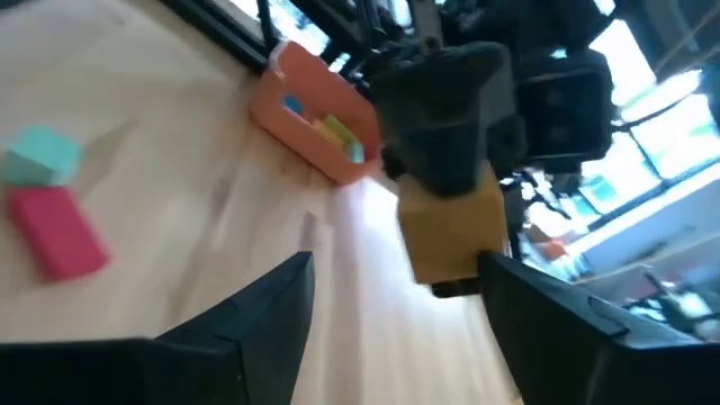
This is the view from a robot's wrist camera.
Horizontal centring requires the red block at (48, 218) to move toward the right.
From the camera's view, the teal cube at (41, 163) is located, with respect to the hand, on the left.
